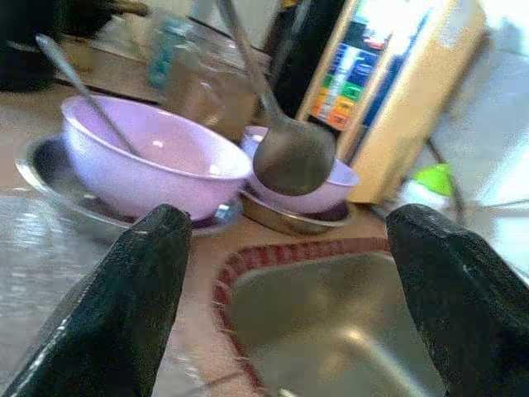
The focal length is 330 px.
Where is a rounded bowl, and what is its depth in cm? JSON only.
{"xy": [129, 179], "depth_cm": 20.7}
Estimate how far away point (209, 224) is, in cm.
24.7
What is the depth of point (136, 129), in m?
0.30
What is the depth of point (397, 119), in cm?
40.2
